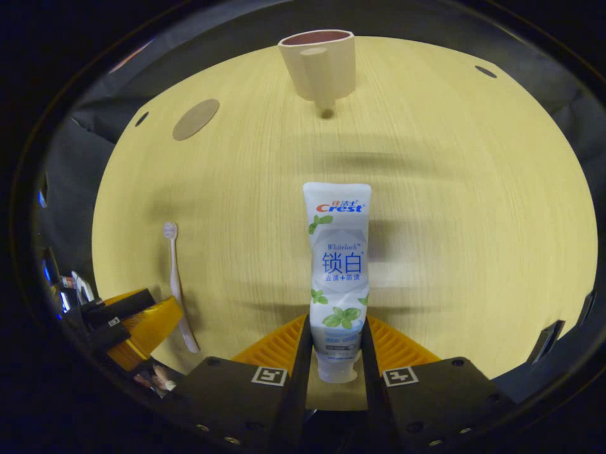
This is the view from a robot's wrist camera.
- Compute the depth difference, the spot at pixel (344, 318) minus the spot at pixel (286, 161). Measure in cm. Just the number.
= -6.4
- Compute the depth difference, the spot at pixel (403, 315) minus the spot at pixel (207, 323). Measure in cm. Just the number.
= -3.8
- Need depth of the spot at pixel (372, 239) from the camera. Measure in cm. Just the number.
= 13.8
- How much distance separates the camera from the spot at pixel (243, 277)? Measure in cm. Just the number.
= 15.8
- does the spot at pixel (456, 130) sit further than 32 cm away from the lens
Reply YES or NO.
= NO
